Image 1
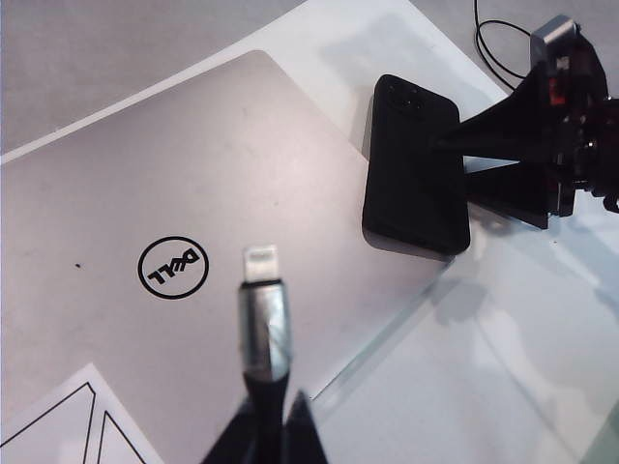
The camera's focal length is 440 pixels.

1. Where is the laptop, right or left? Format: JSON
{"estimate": "left"}
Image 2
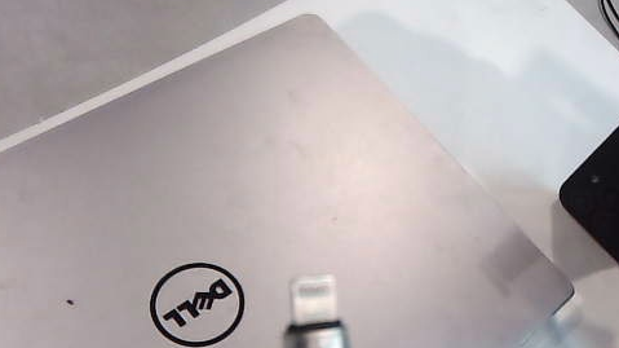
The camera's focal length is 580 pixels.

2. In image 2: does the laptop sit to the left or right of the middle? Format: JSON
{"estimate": "left"}
